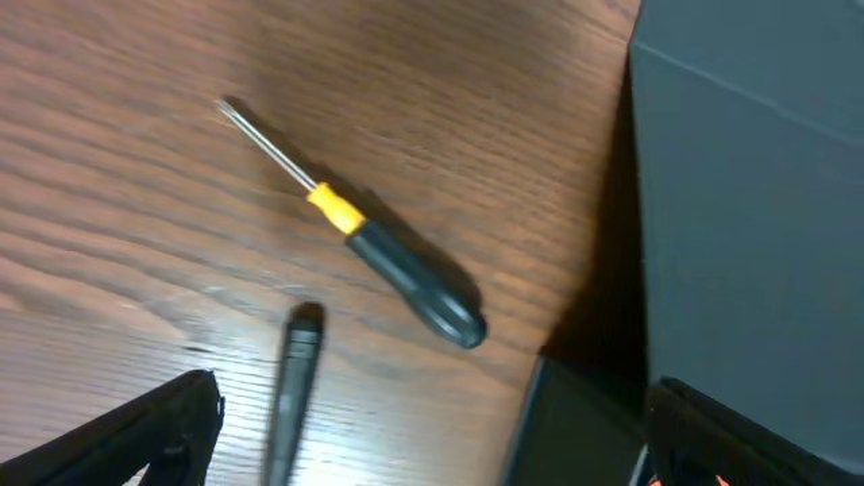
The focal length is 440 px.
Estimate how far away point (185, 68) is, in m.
0.17
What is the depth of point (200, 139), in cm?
17.8
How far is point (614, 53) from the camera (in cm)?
21.9
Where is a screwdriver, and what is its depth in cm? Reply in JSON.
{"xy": [442, 308], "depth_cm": 19.0}
